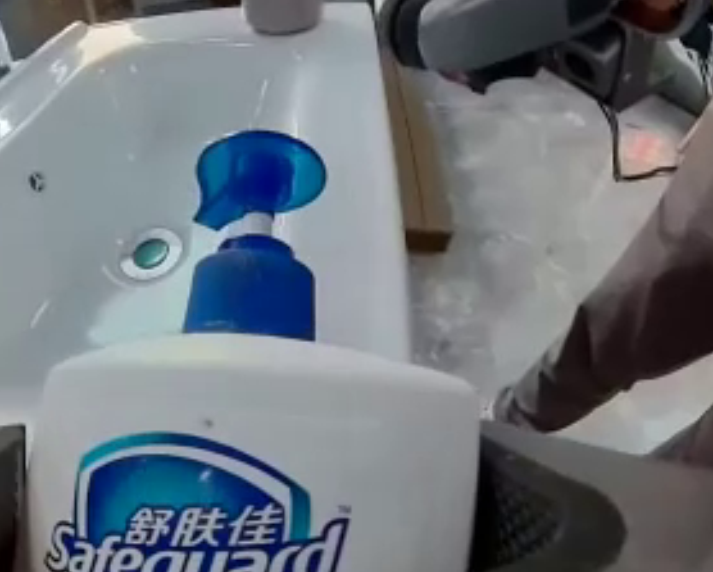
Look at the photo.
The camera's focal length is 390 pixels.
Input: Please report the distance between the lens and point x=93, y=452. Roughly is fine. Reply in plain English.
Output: Maybe 6 cm.
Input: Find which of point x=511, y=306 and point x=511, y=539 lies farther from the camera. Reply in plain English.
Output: It would be point x=511, y=306.
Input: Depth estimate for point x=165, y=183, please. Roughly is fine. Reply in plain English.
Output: 34 cm, roughly.
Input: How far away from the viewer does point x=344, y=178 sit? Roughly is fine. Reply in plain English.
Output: I'd estimate 21 cm.
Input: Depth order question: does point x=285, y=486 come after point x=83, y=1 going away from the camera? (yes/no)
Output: No
